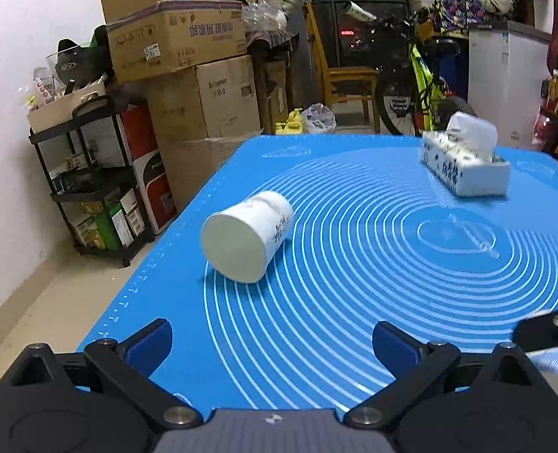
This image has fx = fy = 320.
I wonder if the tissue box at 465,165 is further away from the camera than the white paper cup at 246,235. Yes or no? Yes.
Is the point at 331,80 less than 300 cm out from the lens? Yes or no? Yes.
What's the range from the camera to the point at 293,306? 25.9 cm.
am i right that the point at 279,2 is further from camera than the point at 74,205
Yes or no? Yes.
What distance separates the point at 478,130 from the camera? 35.6 cm.
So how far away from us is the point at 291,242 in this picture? 33.6 cm.
